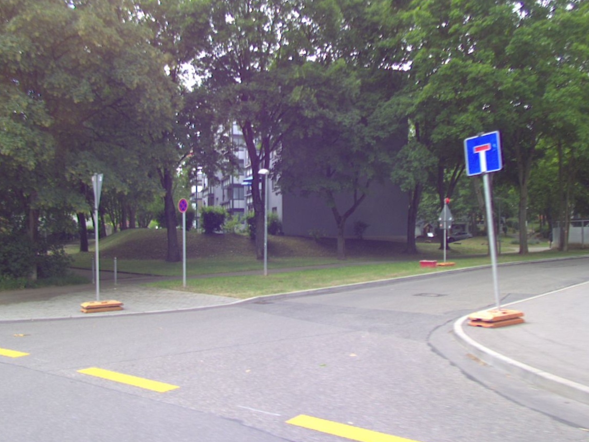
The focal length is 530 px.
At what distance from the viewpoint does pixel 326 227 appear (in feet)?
148

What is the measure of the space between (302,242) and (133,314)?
31136 mm

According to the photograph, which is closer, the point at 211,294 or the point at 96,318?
the point at 96,318

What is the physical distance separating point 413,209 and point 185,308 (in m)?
32.8

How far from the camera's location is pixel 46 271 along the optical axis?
60.6 feet

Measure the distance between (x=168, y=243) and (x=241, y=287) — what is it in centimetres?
1912

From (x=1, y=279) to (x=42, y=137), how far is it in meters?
5.51

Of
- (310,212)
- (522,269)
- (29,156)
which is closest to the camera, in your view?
(29,156)

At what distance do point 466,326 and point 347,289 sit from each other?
27.2ft

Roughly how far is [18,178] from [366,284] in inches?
504

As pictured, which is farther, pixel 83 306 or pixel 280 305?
pixel 280 305

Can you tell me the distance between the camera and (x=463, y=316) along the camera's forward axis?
9.24 meters

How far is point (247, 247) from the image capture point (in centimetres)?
3917

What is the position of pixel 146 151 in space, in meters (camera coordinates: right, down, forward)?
(-6.28, -2.86, 21.89)

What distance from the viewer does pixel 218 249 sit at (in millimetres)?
38440

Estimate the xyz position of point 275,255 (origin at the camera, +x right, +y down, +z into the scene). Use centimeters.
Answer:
(-144, 249, 3855)

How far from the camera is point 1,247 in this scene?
56.2 ft

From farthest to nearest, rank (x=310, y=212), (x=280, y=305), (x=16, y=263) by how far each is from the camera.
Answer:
1. (x=310, y=212)
2. (x=16, y=263)
3. (x=280, y=305)

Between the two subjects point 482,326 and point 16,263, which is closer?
point 482,326

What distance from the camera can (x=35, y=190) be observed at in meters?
17.9

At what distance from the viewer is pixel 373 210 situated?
153ft

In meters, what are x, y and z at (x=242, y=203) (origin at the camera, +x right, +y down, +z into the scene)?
(-5.81, -1.89, 58.36)

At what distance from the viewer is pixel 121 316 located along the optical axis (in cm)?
1061
